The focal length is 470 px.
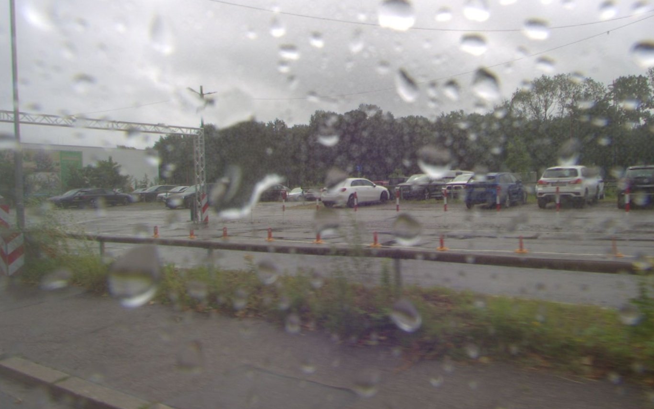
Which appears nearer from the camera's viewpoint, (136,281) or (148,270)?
(136,281)

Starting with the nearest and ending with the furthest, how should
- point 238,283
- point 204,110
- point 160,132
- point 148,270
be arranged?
point 238,283 < point 148,270 < point 160,132 < point 204,110

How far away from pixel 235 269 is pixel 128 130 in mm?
9881

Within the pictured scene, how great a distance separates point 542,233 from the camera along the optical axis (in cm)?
1083

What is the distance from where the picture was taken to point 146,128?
54.8 feet

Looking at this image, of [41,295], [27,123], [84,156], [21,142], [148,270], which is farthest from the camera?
[84,156]

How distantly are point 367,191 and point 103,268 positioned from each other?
1807cm

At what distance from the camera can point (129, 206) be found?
36.5 metres

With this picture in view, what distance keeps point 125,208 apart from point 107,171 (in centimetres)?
2060

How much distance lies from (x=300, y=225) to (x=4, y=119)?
8.60 meters

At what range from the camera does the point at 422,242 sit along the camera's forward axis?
10359mm

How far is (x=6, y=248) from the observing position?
915cm

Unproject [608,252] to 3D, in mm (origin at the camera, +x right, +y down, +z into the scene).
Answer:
(4846, 800, 7724)

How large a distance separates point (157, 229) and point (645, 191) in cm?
1601

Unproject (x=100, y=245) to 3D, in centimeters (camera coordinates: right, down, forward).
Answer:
(-378, 65, 831)

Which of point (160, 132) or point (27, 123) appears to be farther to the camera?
point (160, 132)

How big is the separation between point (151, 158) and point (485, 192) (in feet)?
242

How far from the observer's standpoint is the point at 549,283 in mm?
6067

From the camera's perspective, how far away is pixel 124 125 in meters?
15.9

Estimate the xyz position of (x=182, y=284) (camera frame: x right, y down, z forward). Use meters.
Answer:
(-1.99, 1.06, 6.77)

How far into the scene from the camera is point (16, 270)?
9.05 meters

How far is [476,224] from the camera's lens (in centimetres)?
1363

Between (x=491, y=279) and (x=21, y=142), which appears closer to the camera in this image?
(x=491, y=279)
